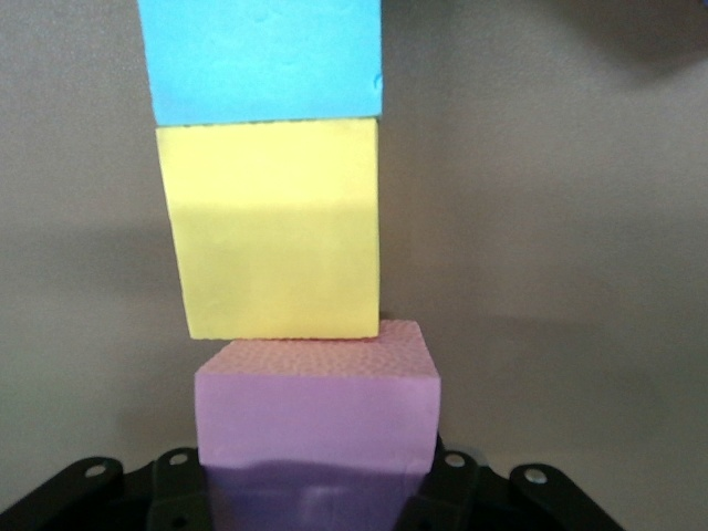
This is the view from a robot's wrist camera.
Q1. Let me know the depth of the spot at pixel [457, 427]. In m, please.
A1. 0.202 m

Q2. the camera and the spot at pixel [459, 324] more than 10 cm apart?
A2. Yes

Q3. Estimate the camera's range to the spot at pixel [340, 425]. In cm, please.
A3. 10.2 cm

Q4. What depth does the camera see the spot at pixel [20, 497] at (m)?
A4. 0.229 m

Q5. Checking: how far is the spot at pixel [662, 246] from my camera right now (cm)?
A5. 17.5 cm

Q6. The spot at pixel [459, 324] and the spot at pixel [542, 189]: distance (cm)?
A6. 6.6 cm

